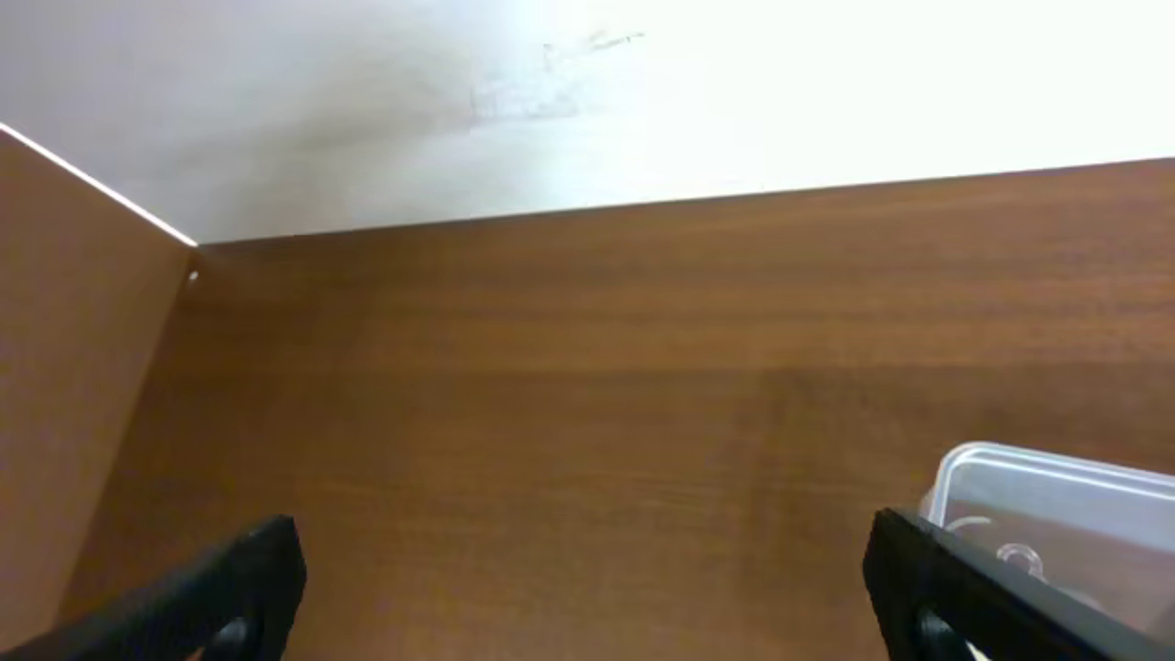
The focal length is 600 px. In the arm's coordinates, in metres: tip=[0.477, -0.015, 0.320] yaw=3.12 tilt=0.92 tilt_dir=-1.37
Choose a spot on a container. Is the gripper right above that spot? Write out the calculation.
Container: pixel (1071, 516)
Where the gripper would land: (728, 593)
Error right in the image ≈ 0.192 m
Error up in the image ≈ 0.038 m
Image right, in the arm's axes = (cos(yaw), sin(yaw)) = (cos(3.12), sin(3.12)) = (-1.000, 0.022)
Image up, in the arm's axes = (-sin(yaw), cos(yaw)) = (-0.022, -1.000)
Move = error right × image right + error up × image up = 0.192 × (-1.000, 0.022) + 0.038 × (-0.022, -1.000) = (-0.193, -0.034) m
Target = tip + move = (0.477, -0.015) + (-0.193, -0.034) = (0.284, -0.049) m
Distance to move = √((-0.193)² + (-0.034)²) = 0.196 m
Lined up (within 0.02 m)? 0.196 ≥ 0.02, so no
